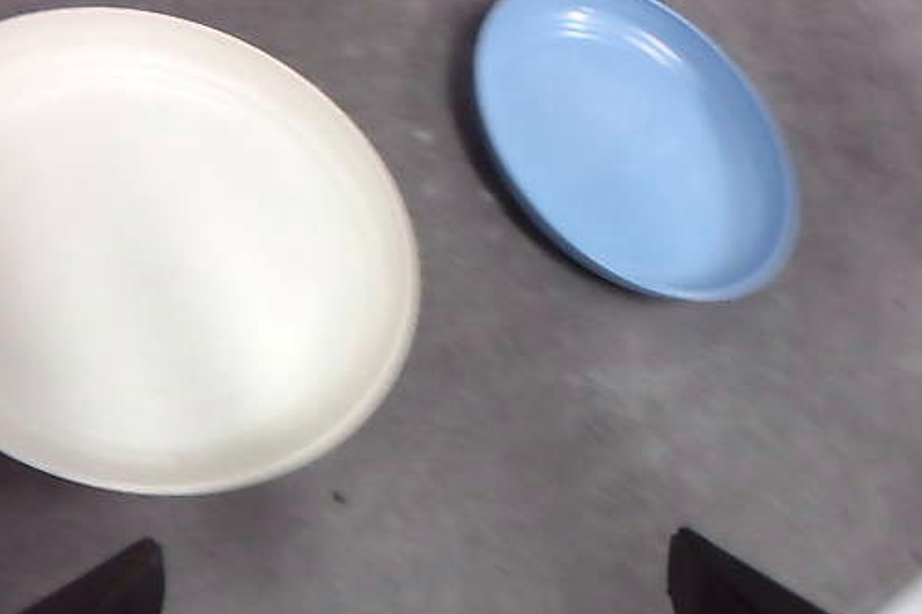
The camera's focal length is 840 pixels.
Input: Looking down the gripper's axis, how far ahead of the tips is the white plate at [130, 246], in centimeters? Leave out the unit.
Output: 22.3
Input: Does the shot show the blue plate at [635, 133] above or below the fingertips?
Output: above
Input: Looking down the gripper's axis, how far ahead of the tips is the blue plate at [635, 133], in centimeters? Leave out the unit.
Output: 38.8
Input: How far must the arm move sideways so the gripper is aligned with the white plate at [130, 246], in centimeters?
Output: left 11.6
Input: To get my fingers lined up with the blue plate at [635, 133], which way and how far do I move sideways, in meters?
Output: right 0.122
